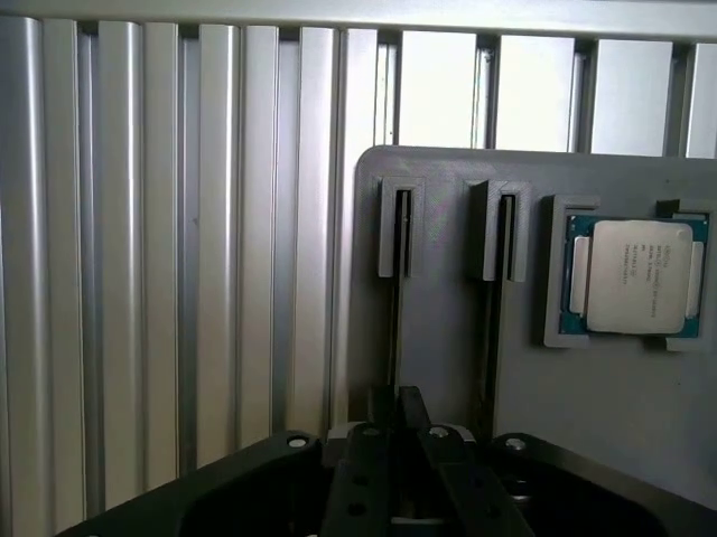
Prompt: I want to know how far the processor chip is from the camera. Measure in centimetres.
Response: 16.2 centimetres.

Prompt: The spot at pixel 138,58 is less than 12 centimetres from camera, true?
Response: No.

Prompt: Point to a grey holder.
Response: 449,337

